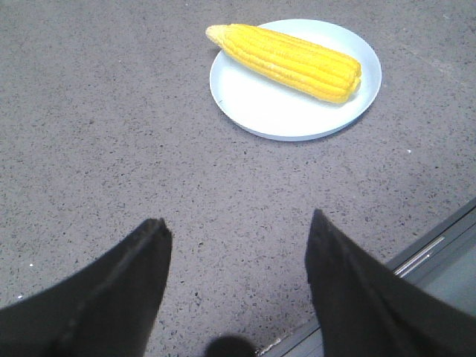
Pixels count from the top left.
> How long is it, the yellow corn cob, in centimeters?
18.3 cm
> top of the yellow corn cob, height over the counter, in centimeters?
5.0 cm
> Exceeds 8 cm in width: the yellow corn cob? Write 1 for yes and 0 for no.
0
